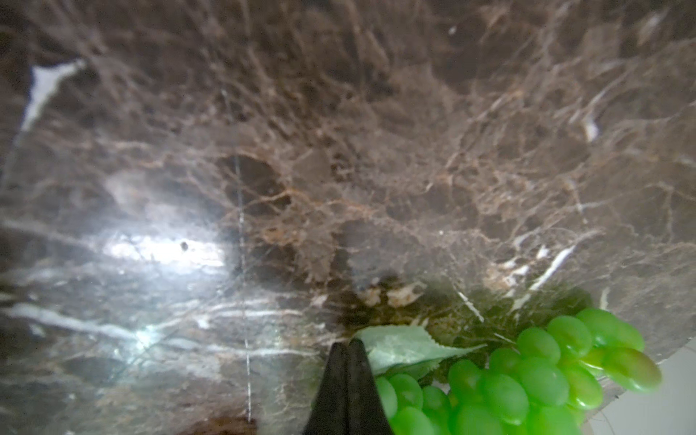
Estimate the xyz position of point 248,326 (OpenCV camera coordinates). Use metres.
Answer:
(-0.036, 0.038, 0.089)

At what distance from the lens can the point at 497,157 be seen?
78 mm

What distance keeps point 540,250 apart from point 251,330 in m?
0.12

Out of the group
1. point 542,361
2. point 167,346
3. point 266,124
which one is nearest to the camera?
point 266,124

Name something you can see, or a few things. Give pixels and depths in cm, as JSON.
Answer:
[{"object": "pale leaf", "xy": [399, 346], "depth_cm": 10.9}]

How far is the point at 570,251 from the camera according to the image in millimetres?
110

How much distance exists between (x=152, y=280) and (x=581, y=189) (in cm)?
15.0

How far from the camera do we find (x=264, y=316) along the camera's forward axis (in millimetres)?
88

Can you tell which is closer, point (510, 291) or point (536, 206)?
point (536, 206)

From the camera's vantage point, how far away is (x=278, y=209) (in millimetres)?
70

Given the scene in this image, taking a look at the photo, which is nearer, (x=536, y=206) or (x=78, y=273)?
(x=78, y=273)

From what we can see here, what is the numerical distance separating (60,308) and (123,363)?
2.8cm

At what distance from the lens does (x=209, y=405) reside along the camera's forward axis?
10.5cm

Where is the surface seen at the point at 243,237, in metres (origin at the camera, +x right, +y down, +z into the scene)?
(-0.031, 0.006, 0.071)

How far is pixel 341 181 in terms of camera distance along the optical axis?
0.229 feet

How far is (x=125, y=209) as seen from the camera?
0.06 m

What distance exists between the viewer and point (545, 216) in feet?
0.31

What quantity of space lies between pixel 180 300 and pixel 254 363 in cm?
4.1
